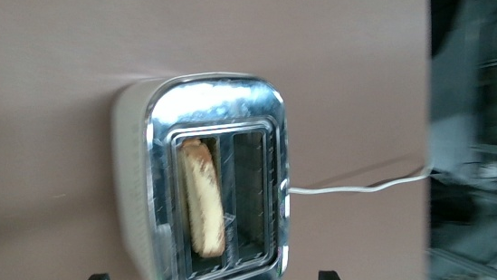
Taking its longest dimension, the bread seen at (202,208) measures about 11.3cm.
A gripper closing on the bread seen at (202,208) needs an opening of about 2.9cm.
